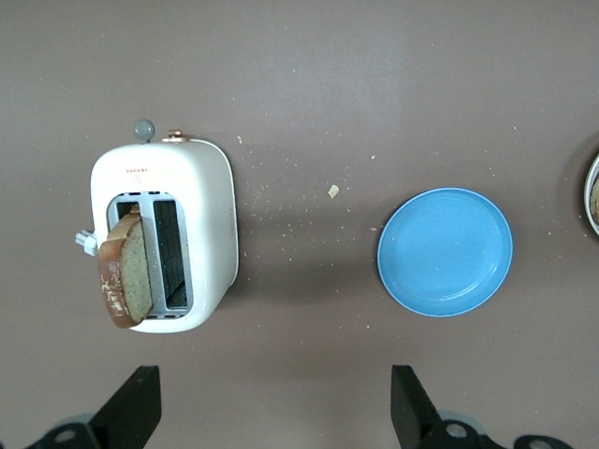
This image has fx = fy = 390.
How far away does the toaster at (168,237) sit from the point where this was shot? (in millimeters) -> Approximately 476 mm.
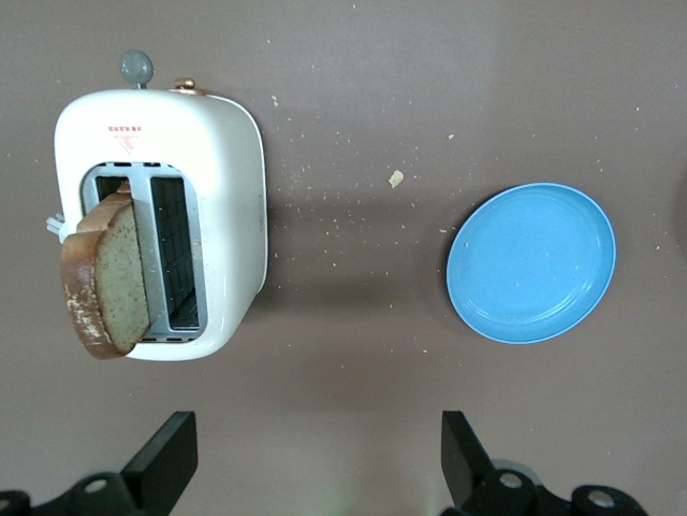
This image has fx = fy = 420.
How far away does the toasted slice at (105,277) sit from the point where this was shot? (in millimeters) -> Approximately 276 mm.
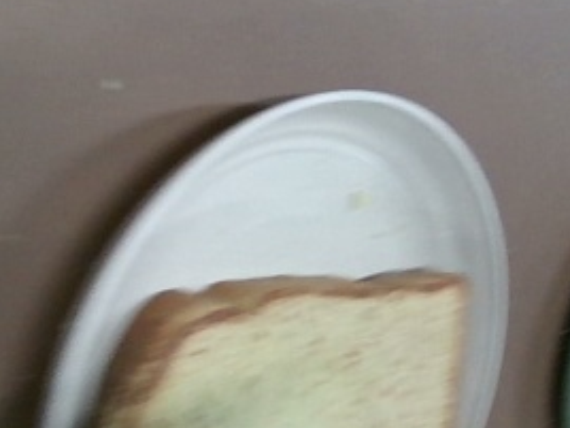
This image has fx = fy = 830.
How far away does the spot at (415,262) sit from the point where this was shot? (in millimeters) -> Approximately 320 mm.
